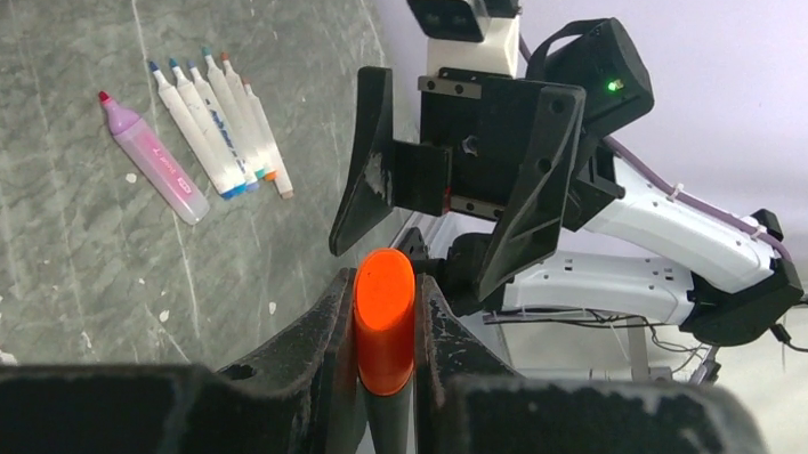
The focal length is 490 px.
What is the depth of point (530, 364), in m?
1.059
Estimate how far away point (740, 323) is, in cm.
47.8
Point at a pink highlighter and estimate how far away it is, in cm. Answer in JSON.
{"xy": [152, 157], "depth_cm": 32.5}
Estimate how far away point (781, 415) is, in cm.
110.8
